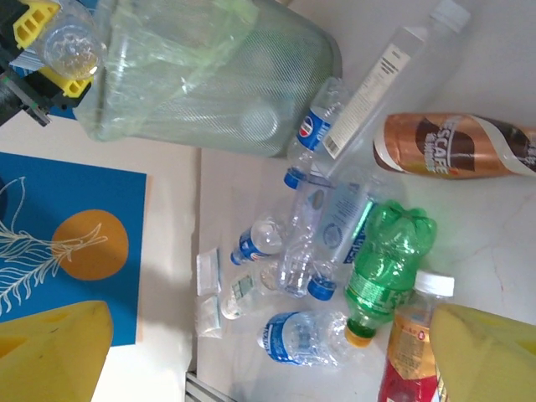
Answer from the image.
The position of the bottle near (400, 234), relative to the white cap near (429, 282) in the camera's left/right, up/down and forward/back directions, is 1.8 cm left, 3.9 cm up and 1.5 cm forward.
Looking at the gripper, you'd find the blue label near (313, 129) off to the right in this shot.
Pushing the blue label to the white cap near (429, 282) moves it, in depth from the camera, closer
The way the white cap near (429, 282) must go, vertically in the frame, to land at the blue label is up.
